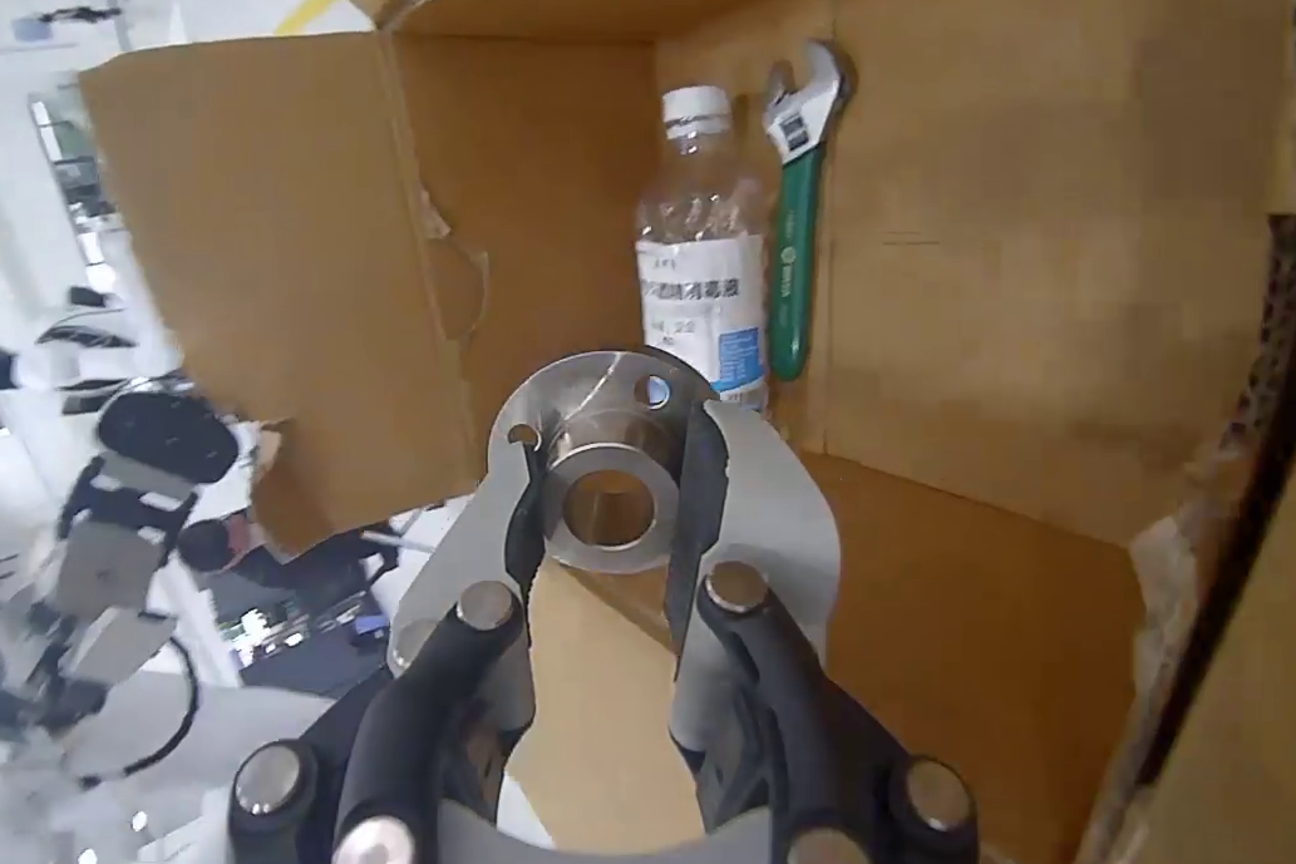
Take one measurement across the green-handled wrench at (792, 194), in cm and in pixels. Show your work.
True size ≈ 13.4 cm
Edges: (769, 340), (818, 42)
Apparent size = √((818 − 769)² + (340 − 42)²) = 302 px
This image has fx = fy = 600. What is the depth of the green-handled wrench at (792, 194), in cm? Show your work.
Depth = focal length × true size / apparent size = 600 × 13.4 / 302 = 26.6 cm
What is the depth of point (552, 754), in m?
0.27
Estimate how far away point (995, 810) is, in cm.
14.0
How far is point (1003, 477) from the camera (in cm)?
25.0
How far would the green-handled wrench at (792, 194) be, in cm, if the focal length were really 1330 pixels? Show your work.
Depth = focal length × true size / apparent size = 1330 × 13.4 / 302 = 59.0 cm
